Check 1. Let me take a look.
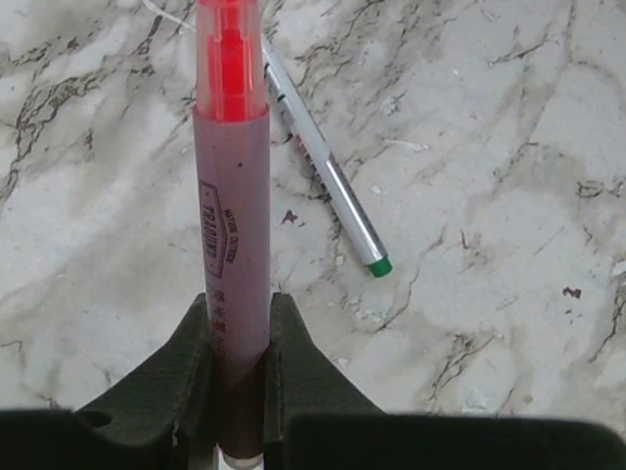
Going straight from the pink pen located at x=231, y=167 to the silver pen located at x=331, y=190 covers 15.4cm.
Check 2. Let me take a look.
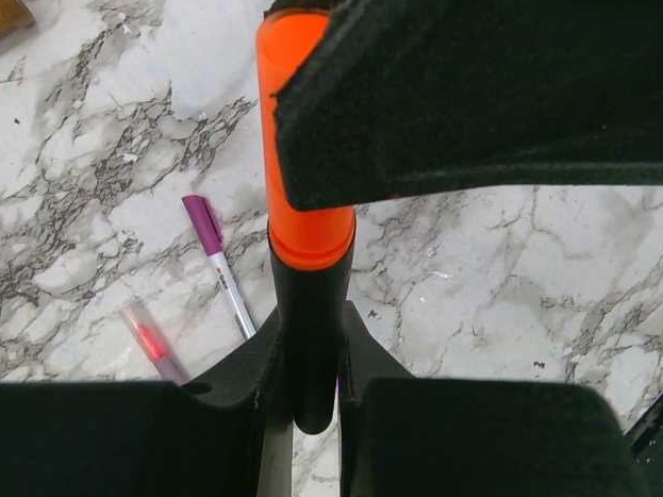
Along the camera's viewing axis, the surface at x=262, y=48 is 6.1cm out.
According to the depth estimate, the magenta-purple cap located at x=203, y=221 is 27.2cm from the camera.
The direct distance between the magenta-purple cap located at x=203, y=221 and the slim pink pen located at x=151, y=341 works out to 8.3cm.
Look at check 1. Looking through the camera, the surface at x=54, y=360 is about 22.4cm away.
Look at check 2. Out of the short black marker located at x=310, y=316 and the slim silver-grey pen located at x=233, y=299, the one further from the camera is the slim silver-grey pen.
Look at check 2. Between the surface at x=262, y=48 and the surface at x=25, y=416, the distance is 5.3cm.
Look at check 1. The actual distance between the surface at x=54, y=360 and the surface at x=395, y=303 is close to 14.2cm.
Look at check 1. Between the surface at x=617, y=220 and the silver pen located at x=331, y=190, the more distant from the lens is the surface at x=617, y=220.
